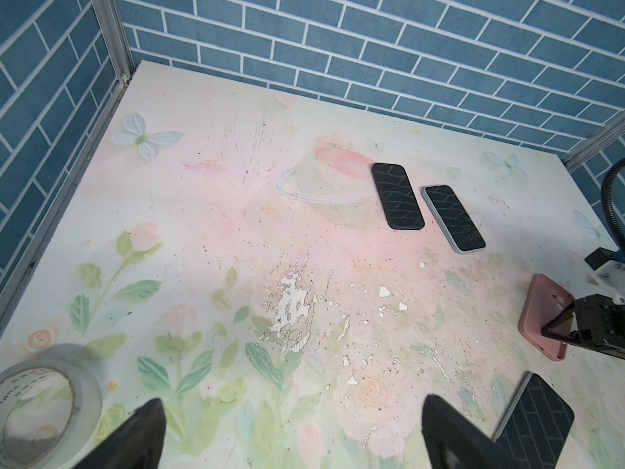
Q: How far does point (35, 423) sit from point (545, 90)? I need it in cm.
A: Point (545, 90) and point (35, 423) are 105.6 cm apart.
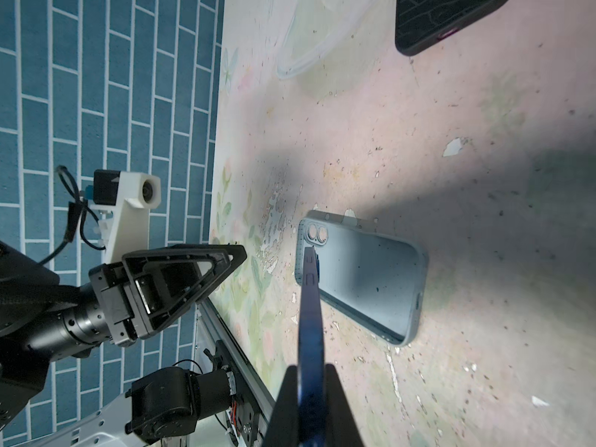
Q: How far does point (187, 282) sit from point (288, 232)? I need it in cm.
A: Point (288, 232) and point (187, 282) are 13.5 cm apart.
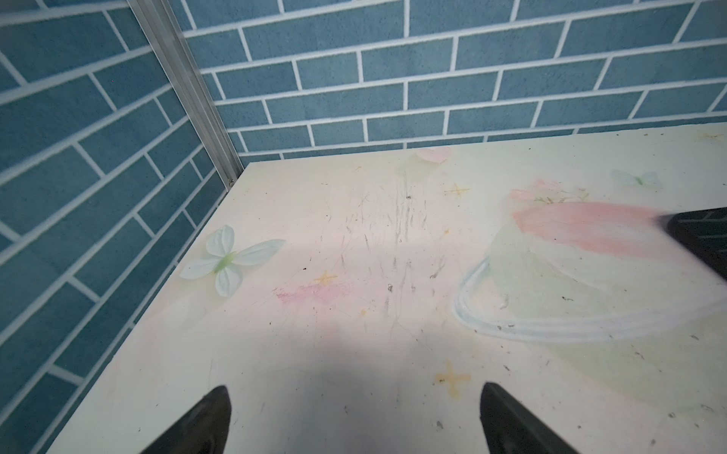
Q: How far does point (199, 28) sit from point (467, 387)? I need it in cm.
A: Point (467, 387) and point (199, 28) are 49.8 cm apart.
